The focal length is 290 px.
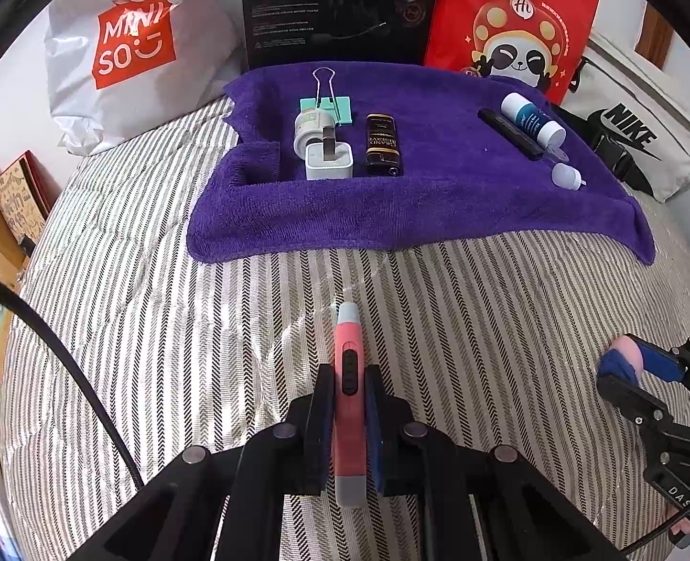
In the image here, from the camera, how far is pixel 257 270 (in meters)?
0.151

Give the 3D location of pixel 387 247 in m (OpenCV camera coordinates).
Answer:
(0.023, -0.018, 0.157)

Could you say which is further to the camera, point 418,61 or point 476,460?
point 418,61

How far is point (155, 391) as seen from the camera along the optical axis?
114 mm

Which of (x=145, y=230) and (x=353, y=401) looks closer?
(x=353, y=401)

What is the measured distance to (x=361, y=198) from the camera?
0.450 feet

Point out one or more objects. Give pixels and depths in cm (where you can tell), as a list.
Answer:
- black cable [59, 350]
- white Miniso bag [132, 57]
- white charger [328, 159]: 15.0 cm
- pink cutter [349, 425]: 10.1 cm
- striped bedcover [447, 301]: 14.6 cm
- black box [338, 9]

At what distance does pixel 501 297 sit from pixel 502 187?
62 mm

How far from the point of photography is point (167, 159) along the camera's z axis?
20.9 cm

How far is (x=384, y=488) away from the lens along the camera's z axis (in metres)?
0.062

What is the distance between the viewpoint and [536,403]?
0.381 ft

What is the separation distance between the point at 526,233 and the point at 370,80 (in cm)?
21.1

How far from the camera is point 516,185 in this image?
0.144 m

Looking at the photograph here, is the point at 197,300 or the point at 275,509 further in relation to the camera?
the point at 197,300

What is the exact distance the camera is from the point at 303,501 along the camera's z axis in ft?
0.307

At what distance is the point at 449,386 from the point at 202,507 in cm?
11.1

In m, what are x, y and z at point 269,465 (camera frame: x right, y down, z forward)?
(-0.019, 0.046, 0.062)

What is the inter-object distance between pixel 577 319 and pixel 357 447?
0.156 metres
